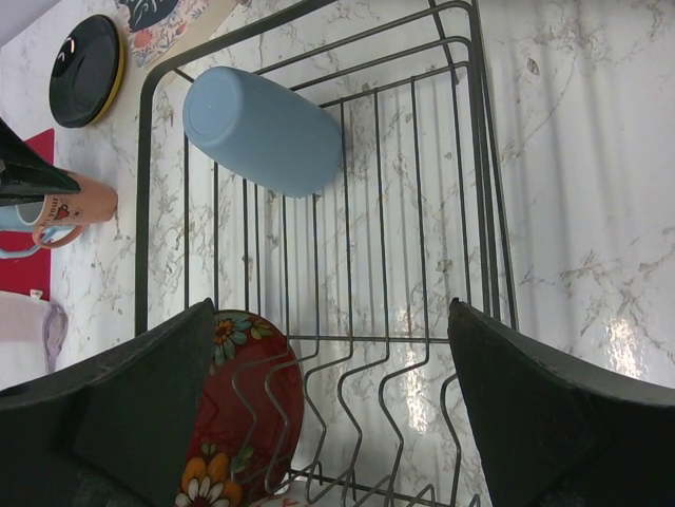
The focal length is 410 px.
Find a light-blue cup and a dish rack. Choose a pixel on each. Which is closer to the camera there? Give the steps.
Light-blue cup: pixel (256, 127), depth ≈ 25.5 cm
Dish rack: pixel (357, 266), depth ≈ 34.1 cm
Depths: 25.5 < 34.1
Answer: light-blue cup
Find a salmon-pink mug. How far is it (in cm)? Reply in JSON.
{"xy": [85, 208], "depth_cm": 47.5}
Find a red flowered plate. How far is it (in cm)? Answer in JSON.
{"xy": [245, 340], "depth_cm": 32.3}
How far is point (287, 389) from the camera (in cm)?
34.1
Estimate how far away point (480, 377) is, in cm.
11.7
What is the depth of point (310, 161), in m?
0.303
